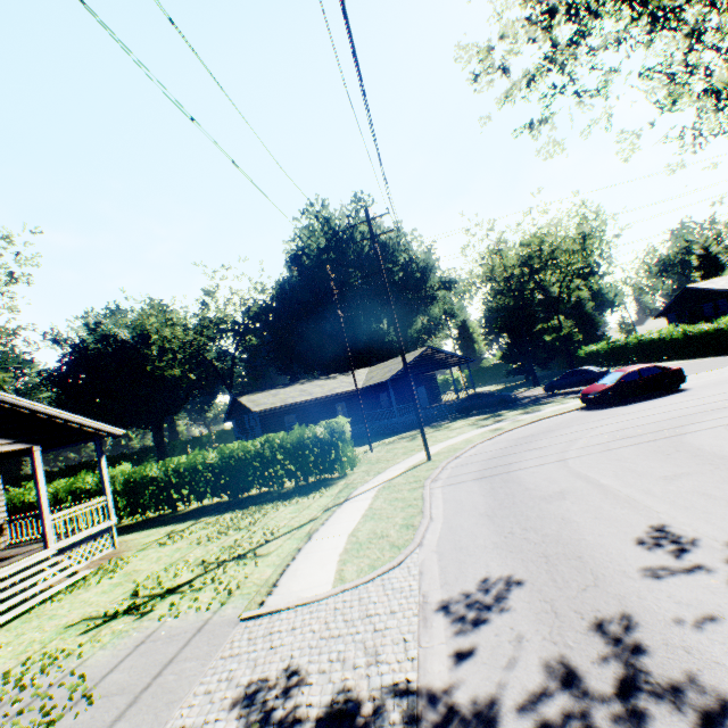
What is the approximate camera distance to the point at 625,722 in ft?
10.8

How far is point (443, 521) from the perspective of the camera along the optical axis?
29.8 feet

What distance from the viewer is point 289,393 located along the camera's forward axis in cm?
3328

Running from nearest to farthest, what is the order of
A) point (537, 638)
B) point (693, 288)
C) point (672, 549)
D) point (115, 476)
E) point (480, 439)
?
point (537, 638) → point (672, 549) → point (480, 439) → point (115, 476) → point (693, 288)

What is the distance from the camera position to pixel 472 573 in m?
6.35

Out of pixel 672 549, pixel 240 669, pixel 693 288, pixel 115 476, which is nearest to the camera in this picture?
pixel 240 669

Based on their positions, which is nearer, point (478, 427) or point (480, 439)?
point (480, 439)

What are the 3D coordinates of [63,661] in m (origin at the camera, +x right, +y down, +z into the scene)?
(-5.62, 5.55, 6.80)

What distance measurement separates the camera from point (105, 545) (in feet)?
47.8

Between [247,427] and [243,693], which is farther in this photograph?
[247,427]

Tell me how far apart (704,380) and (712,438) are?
12831mm

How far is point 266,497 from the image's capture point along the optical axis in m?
17.0

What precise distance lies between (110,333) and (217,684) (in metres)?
64.7

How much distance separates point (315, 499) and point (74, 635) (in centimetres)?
787

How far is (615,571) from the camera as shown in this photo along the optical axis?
548cm

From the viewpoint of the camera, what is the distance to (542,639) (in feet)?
14.7

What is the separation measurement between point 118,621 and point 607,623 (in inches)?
366

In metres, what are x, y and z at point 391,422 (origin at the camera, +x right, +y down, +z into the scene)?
(2.44, 5.12, 31.84)

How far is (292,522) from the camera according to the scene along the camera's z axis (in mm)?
12055

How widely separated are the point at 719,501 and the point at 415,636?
6.31m

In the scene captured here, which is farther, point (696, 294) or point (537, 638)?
point (696, 294)

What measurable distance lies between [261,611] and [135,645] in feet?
7.93

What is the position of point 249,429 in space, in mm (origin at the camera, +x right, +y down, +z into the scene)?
(-10315, 5902, 32844)
